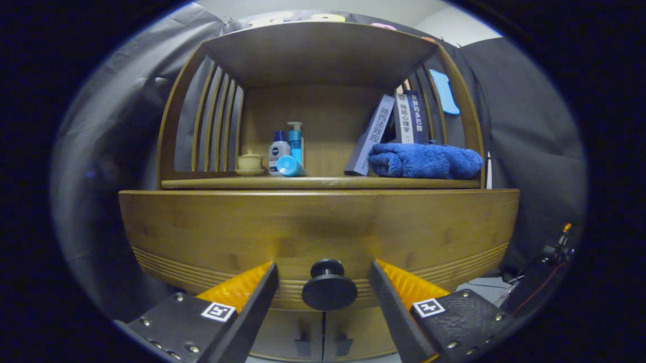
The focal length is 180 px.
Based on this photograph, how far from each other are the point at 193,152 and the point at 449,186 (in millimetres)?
469

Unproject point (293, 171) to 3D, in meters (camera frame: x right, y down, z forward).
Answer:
(-0.043, -0.017, 0.264)

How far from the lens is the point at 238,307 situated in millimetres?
70

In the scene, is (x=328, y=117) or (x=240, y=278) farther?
(x=328, y=117)

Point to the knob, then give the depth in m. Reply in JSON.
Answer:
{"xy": [329, 287], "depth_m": 0.111}

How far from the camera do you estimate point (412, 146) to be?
0.23 m

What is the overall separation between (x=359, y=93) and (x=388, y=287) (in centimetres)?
64.9

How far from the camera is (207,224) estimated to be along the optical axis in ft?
0.45

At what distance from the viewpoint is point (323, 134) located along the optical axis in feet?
1.87

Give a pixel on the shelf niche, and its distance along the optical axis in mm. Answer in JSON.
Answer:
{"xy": [319, 128], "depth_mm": 570}

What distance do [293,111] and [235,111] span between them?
19.6 centimetres

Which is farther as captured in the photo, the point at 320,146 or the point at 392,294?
the point at 320,146

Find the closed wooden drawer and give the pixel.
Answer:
(319, 228)

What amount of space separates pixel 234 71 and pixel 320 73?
0.26 metres

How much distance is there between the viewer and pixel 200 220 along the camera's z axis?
0.451 feet

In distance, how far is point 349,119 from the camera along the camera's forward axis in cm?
57.1

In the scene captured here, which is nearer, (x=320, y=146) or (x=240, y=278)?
(x=240, y=278)

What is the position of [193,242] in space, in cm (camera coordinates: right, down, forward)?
(-12.8, 6.5, 13.8)

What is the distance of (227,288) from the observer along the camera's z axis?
0.09 m

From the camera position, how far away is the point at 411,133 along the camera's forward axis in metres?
0.40
